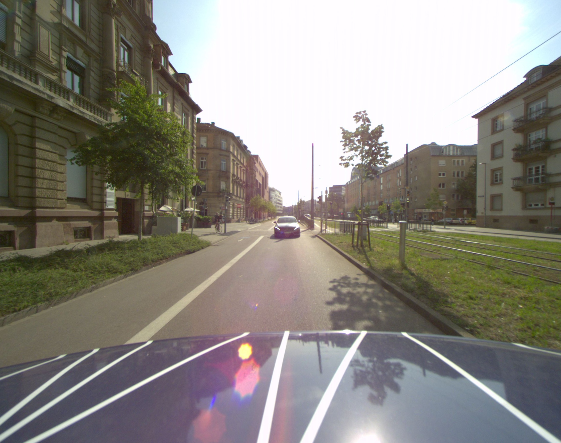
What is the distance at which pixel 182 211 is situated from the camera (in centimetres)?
2319

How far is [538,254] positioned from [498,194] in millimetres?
23558

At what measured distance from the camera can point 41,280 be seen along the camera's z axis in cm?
536

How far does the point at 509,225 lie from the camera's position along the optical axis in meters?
25.4

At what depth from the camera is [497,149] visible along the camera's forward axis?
26.8 metres

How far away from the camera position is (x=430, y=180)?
2095 inches

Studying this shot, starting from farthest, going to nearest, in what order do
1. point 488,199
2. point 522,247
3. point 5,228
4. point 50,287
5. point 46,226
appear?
point 488,199 → point 522,247 → point 46,226 → point 5,228 → point 50,287

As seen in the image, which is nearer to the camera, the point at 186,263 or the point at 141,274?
the point at 141,274

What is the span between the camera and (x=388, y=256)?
8.61 meters

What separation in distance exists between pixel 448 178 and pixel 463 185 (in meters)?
5.17

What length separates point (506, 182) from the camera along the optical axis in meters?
25.7

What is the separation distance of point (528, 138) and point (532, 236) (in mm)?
12398

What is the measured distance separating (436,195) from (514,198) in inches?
1187

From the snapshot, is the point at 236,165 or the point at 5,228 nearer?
the point at 5,228

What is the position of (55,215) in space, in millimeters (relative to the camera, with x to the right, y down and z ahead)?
(-10075, -265, 10529)

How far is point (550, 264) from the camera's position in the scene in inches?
300

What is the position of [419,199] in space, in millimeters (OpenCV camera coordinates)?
(36010, -5701, 57906)

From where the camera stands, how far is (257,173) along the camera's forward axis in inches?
2833

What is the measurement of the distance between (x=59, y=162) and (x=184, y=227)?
10083 mm

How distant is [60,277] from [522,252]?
16975 millimetres

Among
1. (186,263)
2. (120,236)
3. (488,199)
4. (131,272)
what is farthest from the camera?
(488,199)

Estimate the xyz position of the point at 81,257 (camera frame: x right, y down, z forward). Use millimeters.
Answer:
(-5360, 977, 6353)

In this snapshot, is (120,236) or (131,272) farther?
(120,236)
